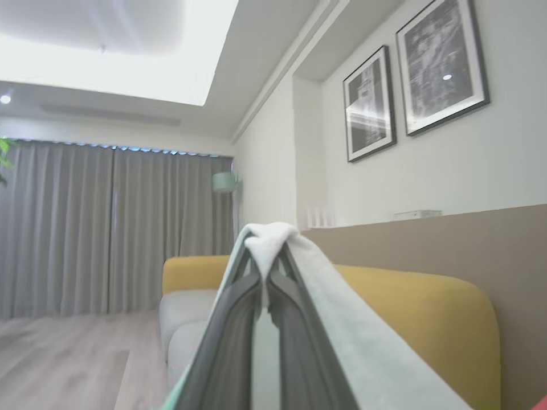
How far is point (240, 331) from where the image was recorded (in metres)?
0.065

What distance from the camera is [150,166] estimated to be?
3628mm

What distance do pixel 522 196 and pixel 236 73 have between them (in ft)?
7.833

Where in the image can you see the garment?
(336, 324)

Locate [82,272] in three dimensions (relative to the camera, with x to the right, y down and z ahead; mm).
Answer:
(-2275, 803, 3149)

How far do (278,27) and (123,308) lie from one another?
3.403 metres

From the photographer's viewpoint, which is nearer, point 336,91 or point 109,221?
point 336,91

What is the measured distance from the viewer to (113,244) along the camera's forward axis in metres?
3.323

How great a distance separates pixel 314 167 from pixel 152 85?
1945mm

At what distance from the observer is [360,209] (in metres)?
1.882

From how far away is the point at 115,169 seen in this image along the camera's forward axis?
11.345 ft

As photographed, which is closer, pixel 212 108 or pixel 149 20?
pixel 149 20

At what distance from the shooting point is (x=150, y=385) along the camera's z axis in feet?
4.904

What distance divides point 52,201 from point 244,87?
2.613m

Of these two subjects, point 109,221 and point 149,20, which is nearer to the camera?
point 149,20

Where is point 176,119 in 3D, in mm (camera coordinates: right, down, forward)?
(-1222, -1080, 3516)

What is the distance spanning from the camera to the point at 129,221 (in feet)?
11.276

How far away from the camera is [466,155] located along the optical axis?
125.8 centimetres
